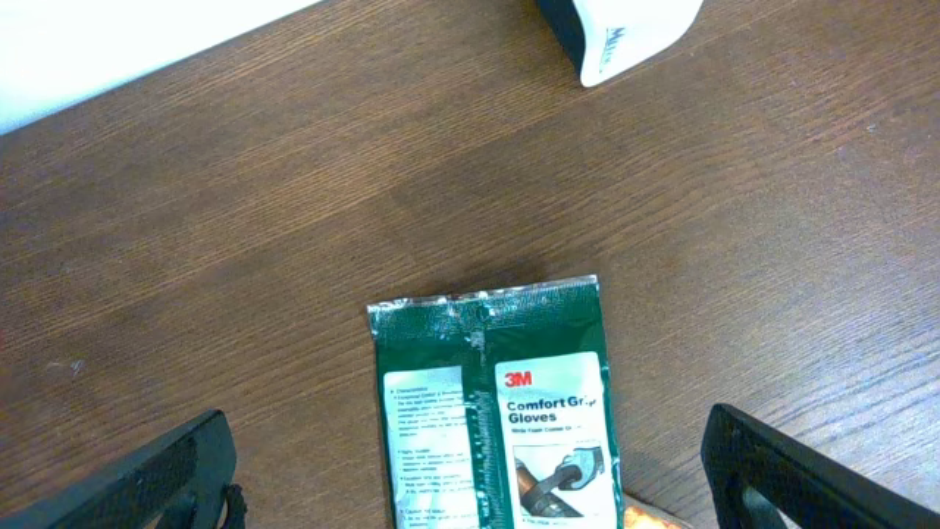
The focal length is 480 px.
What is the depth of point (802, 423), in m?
0.299
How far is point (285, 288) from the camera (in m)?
0.312
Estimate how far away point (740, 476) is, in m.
0.081
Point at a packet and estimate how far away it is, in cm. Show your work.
Pixel: (491, 357)
Edge pixels: (383, 428), (610, 400)
Apparent size = sqrt((610 - 383)^2 + (428 - 400)^2) = 229 px
Real size ≈ 13.5 cm
Depth = focal length * real size / apparent size = 480 * 13.5 / 229 = 28.3 cm
